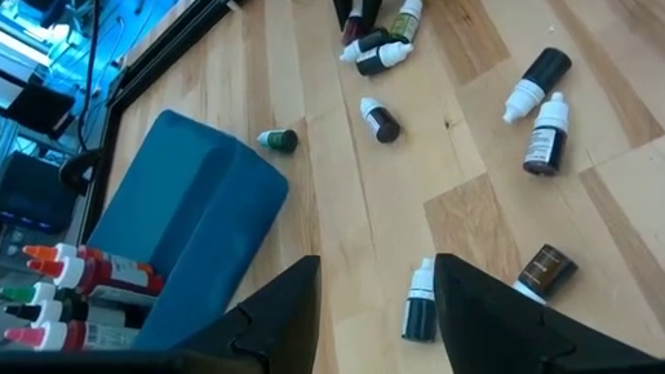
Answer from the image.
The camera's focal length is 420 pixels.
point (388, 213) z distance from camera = 0.294 meters
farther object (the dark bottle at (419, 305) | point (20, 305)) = Point (20, 305)
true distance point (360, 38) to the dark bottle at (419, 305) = 0.237 meters
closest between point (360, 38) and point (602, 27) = Point (602, 27)
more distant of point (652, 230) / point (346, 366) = Point (346, 366)
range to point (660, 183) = 0.197 meters
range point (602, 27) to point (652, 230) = 0.130 meters
